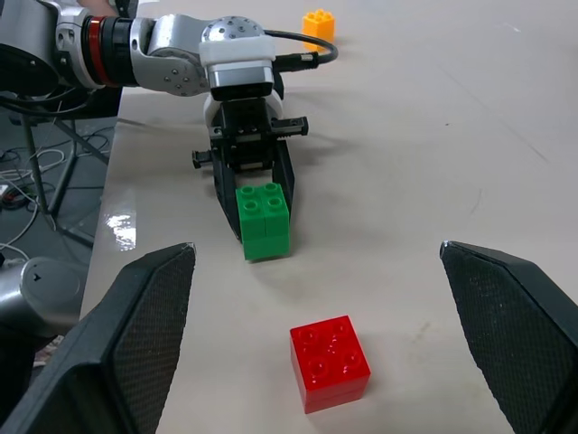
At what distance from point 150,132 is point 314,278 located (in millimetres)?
236

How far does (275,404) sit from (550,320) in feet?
0.505

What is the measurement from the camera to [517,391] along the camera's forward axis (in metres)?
0.070

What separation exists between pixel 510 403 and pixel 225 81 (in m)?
0.222

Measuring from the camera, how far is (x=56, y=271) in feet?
1.271

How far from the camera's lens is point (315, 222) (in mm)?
267

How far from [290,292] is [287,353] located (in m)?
0.039

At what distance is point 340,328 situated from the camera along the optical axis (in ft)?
0.580

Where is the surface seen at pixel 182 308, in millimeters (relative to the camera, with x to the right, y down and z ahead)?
(-26, 23, 90)

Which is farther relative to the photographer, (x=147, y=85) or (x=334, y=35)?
(x=334, y=35)

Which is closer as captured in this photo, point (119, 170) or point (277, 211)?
point (277, 211)

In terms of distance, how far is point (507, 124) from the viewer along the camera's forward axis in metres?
0.349

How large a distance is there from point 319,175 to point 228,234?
0.094 m

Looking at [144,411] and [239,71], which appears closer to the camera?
[144,411]

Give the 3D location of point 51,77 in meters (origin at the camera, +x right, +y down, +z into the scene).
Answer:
(-0.189, -0.113, 0.285)

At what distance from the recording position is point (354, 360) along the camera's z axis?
0.166m

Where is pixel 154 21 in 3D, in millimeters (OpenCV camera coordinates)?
(-108, -162, 291)

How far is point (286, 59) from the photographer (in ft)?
0.997

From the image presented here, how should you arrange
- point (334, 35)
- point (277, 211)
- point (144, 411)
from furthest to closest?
point (334, 35), point (277, 211), point (144, 411)

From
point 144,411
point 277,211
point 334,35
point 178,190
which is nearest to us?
point 144,411

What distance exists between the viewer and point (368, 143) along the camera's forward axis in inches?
13.06

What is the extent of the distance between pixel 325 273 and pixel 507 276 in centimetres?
16.7

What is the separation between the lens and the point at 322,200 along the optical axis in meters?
0.283
